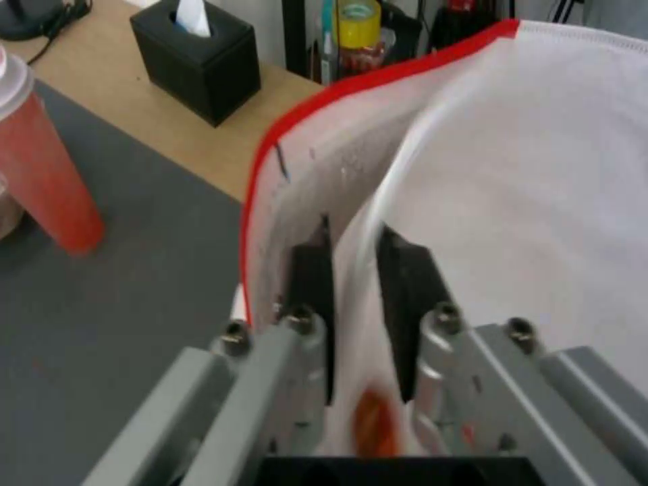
Is the surface at column 52, row 414 further back in the scene than the surface at column 27, row 270?
A: No
B: Yes
=> A
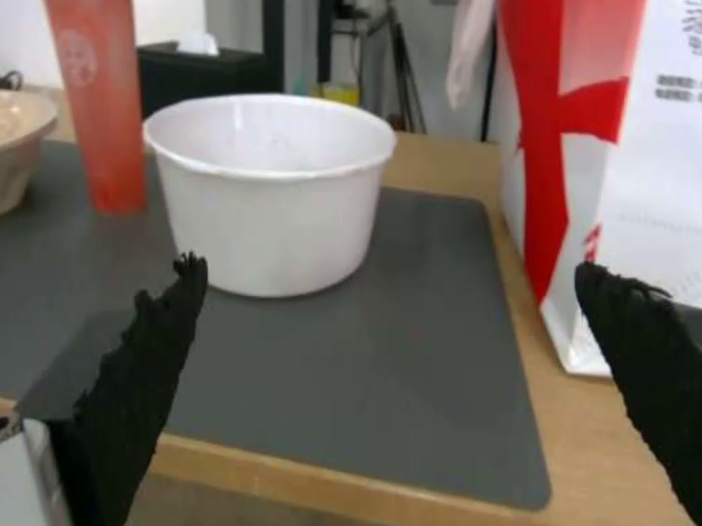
Is the surface at column 31, row 257 further back in the scene than the surface at column 179, row 191?
A: Yes
B: No
=> A
